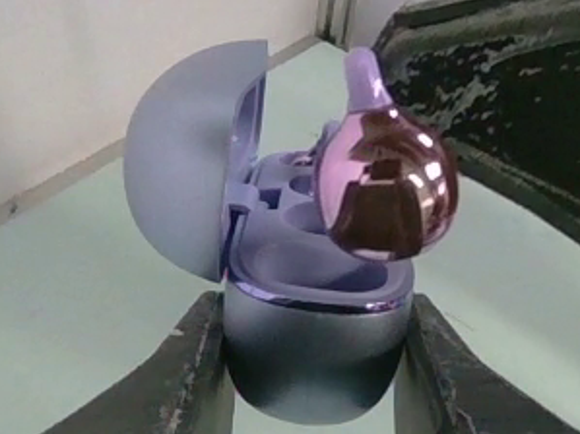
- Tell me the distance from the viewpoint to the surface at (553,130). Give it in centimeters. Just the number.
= 10.9
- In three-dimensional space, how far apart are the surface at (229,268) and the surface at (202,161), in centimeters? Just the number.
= 1.5
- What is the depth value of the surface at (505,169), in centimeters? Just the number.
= 11.3
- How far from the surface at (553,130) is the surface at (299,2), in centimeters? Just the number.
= 80.4
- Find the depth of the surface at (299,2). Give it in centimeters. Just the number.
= 88.4
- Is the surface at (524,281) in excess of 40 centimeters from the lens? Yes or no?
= Yes.
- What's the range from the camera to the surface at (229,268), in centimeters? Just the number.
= 11.6
